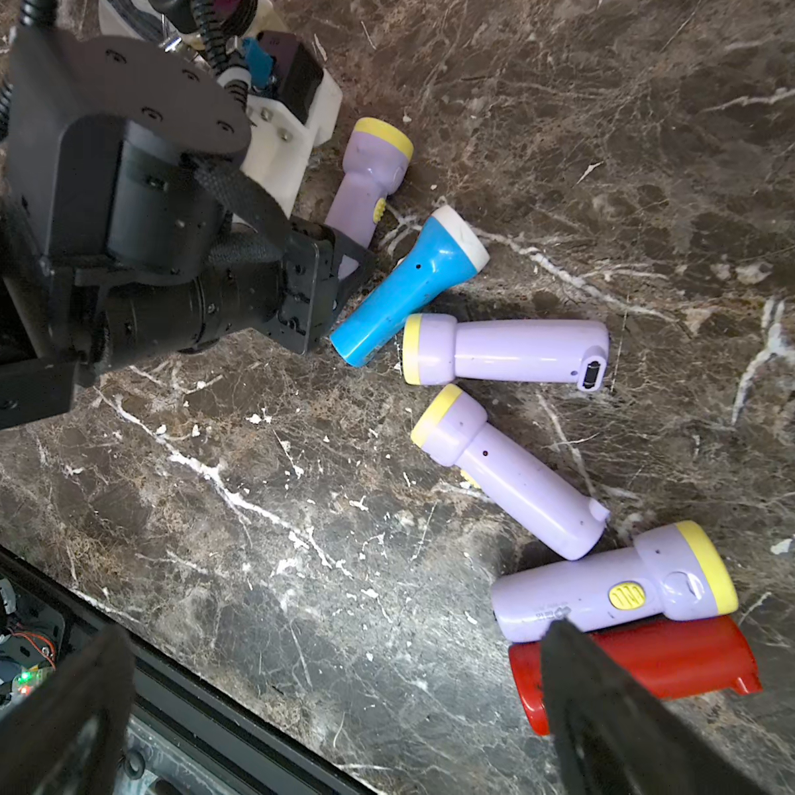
In the gripper's forward direction, the gap from the tips to the lilac flashlight at column 454, row 434 measures 17.6 cm.
In image space, the end effector points at the blue flashlight at column 446, row 258 after moving up.
From the hand's current position, the lilac flashlight at column 454, row 434 is to the right.
To center on the blue flashlight at column 446, row 258, the arm must translate right.
